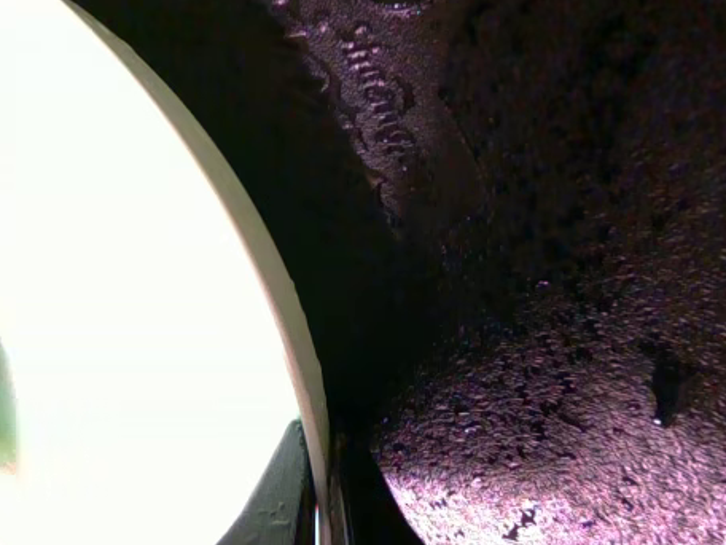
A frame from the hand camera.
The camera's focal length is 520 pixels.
Along the viewing direction, how far away is the spot at (667, 429)? In m, please. -> 0.079 metres
Estimate depth: the spot at (261, 107). In m, please. -> 0.080 metres
Hey, which is nearer the camera, the spot at (282, 19) or the spot at (18, 501)? -> the spot at (282, 19)
